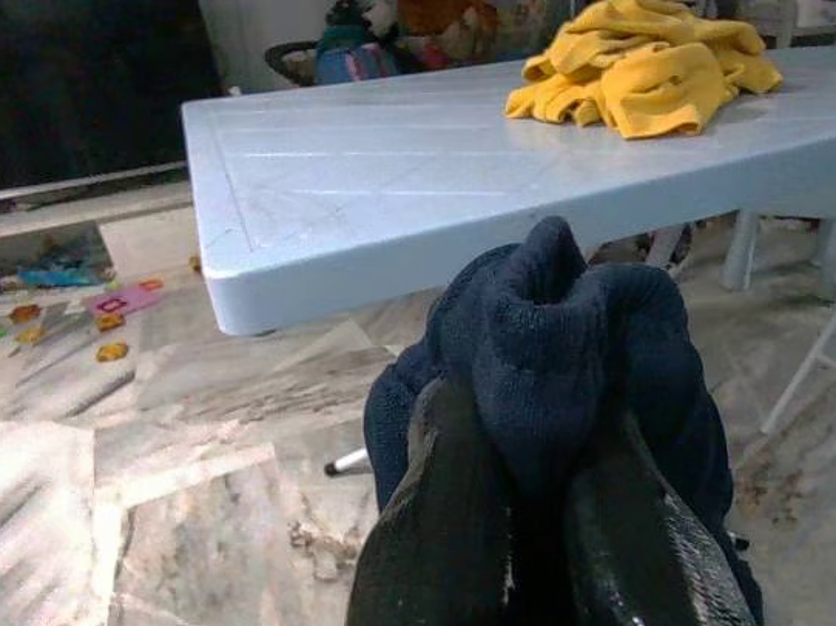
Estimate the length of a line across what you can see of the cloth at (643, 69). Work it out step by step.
Actual size: about 26.0 cm
Edge pixels: (525, 69), (775, 69)
Size in the image = 775 - 525 = 250 px
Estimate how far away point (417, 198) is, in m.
0.459
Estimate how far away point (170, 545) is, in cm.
112.4
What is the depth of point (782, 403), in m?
1.255
